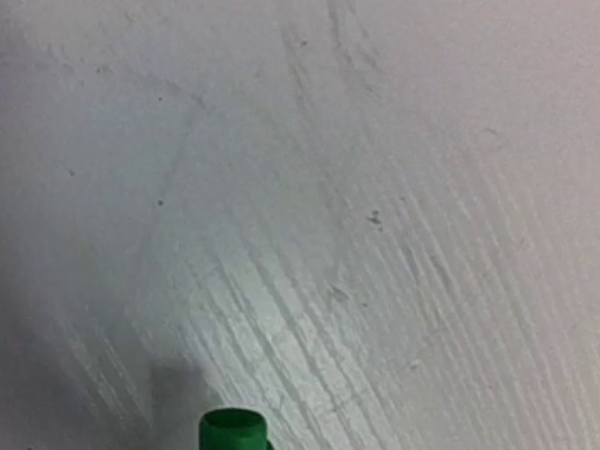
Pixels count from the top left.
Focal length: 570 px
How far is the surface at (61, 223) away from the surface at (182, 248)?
2.4 cm.
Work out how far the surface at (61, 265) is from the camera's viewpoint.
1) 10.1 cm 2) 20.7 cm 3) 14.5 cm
1) 10.1 cm
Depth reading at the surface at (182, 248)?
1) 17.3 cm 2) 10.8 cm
2) 10.8 cm
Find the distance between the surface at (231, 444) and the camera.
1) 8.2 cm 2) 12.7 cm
1) 8.2 cm
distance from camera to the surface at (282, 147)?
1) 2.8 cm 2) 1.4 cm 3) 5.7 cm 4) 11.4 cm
4) 11.4 cm
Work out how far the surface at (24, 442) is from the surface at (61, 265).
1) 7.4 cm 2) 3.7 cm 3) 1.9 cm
2) 3.7 cm
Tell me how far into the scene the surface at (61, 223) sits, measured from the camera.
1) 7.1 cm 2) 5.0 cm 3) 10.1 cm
3) 10.1 cm
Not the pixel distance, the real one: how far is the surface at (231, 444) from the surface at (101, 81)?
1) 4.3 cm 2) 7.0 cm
2) 7.0 cm
